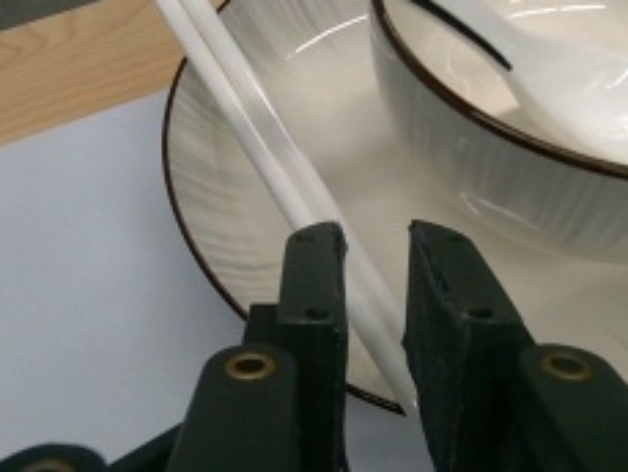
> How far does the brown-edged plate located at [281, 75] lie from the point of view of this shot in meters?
0.196 metres
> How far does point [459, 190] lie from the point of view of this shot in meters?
0.129 metres
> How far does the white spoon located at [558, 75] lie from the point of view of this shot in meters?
0.151 metres
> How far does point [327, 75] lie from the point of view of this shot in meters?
0.198 metres
